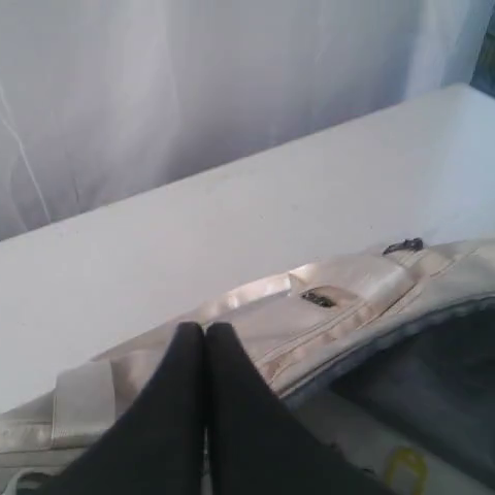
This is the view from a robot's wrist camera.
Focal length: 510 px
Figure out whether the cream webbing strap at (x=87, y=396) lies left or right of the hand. Left.
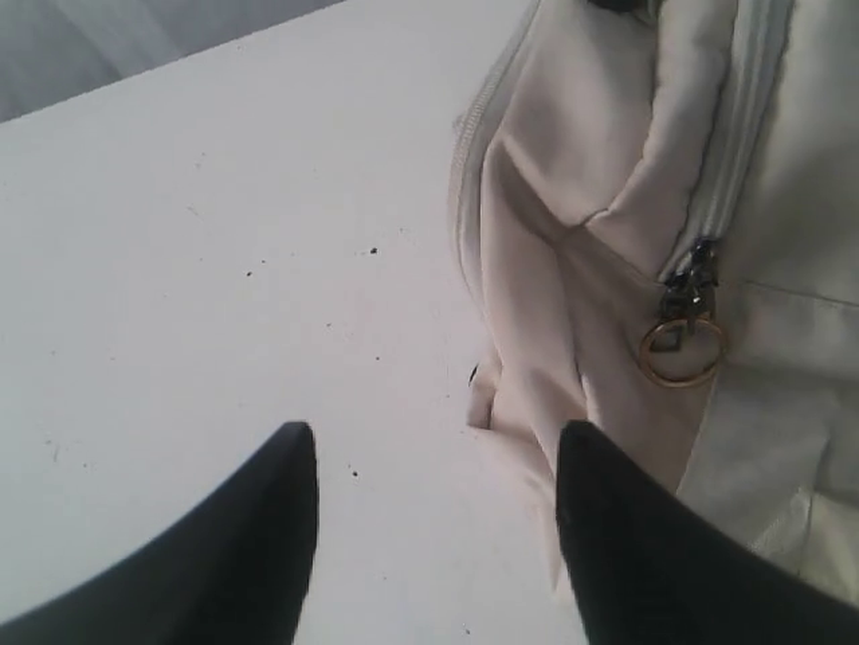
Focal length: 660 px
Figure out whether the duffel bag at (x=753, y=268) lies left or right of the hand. Right.
